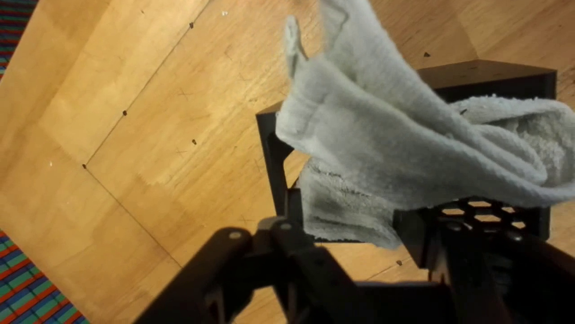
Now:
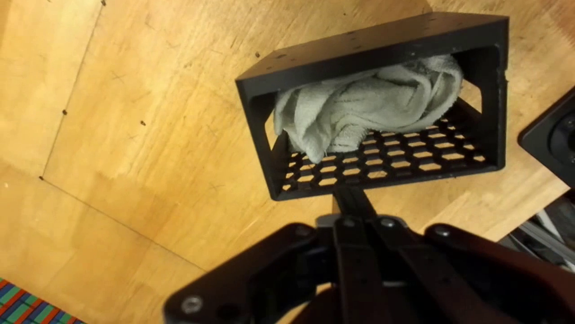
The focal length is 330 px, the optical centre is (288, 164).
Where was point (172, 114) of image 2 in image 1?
[224, 140]
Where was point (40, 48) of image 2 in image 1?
[121, 51]
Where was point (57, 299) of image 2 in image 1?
[62, 282]
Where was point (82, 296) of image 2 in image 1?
[86, 287]
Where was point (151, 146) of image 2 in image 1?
[195, 165]
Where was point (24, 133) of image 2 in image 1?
[82, 122]
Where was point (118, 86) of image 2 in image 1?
[181, 102]
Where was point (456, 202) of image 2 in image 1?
hidden
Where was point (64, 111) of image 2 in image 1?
[124, 112]
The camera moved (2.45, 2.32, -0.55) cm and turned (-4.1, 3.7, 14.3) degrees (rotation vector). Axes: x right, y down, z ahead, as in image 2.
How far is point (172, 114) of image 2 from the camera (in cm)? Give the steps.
Match in image 1: (224, 140)
Lens distortion: small
Without the rotation = (224, 140) rotated by (4.1, -3.7, -14.3) degrees = (194, 135)
Disparity in x = 194 − 172 = 22 px
Pixels from centre = 194 − 288 = -94 px
Depth = (focal length × move right − pixels from centre × move ahead) ÷ disparity = (330 × 2.45 − (-94) × (-0.55)) ÷ 22 = (808.5 − 51.7) ÷ 22 = 756.8 ÷ 22 = 34.4 cm
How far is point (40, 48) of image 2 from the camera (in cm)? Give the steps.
Match in image 1: (121, 51)
Lens distortion: small
Without the rotation = (121, 51) rotated by (4.1, -3.7, -14.3) degrees = (61, 70)
Disparity in y = 70 − 48 = 22 px
Pixels from centre = 70 − 164 = -94 px
Depth = (focal length × move down − pixels from centre × move ahead) ÷ disparity = (330 × 2.32 − (-94) × (-0.55)) ÷ 22 = (765.6 − 51.7) ÷ 22 = 713.9 ÷ 22 = 32.4 cm
